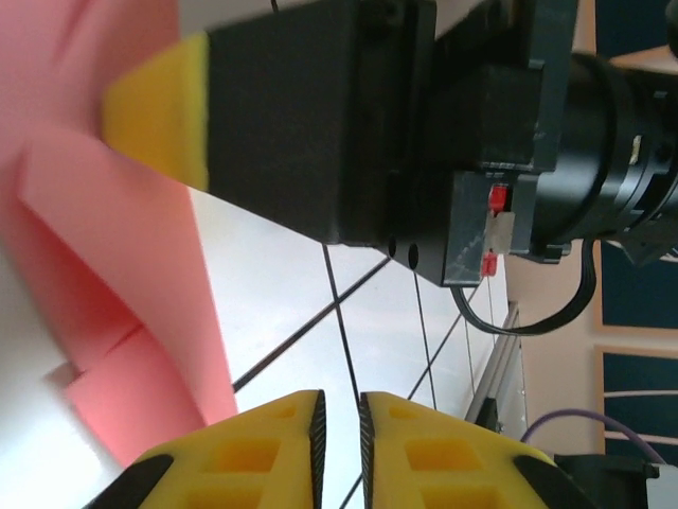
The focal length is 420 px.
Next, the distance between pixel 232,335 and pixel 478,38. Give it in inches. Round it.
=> ~5 in
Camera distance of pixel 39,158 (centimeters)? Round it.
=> ~10 cm
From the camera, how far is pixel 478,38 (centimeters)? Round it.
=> ~9 cm
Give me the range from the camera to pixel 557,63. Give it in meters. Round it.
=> ~0.08 m
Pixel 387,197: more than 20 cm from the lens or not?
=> No
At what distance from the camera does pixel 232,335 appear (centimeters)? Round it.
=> ~15 cm
